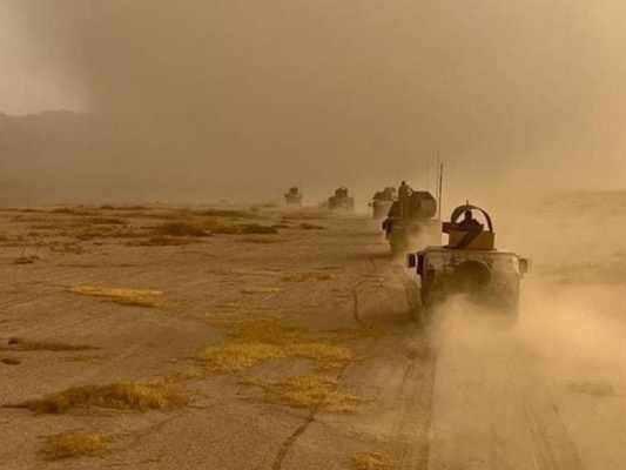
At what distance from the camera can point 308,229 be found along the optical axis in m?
54.7

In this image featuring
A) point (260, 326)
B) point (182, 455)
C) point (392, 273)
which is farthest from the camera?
point (392, 273)

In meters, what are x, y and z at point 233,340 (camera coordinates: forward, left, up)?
(16.89, 1.50, -1.98)

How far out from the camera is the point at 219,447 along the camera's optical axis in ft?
33.0

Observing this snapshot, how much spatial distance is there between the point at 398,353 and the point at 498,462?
623 cm

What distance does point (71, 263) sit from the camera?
103ft

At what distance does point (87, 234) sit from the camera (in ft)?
149

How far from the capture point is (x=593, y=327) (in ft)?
61.9

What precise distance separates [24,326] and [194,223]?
115ft

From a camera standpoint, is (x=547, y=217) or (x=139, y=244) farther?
(x=547, y=217)

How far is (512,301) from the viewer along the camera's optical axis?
59.2 feet

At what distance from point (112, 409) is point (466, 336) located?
833 centimetres

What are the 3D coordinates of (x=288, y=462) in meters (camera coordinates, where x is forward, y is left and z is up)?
(9.57, 0.26, -2.42)

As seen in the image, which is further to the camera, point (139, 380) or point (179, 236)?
point (179, 236)

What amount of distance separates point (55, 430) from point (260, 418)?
2.50 m

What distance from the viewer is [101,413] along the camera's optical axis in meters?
11.3

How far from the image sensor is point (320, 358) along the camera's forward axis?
1527 centimetres

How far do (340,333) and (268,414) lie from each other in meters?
6.57

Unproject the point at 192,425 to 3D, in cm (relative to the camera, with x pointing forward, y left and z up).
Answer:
(1089, 147, -232)

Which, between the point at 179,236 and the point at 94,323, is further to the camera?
the point at 179,236

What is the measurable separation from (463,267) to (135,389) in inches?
334

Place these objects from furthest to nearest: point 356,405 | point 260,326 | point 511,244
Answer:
point 511,244
point 260,326
point 356,405

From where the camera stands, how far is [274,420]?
36.9ft
